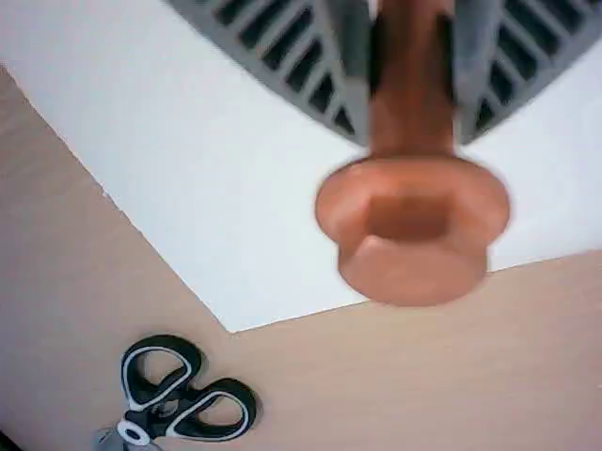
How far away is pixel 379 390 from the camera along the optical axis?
1.014 feet

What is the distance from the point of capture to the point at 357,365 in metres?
0.30

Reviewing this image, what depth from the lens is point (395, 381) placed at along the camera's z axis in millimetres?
307

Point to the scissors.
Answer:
[183,405]

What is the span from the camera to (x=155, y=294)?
0.30 meters

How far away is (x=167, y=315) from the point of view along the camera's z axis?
0.994 ft

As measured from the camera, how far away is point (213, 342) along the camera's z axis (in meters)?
0.31

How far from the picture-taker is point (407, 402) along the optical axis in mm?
311
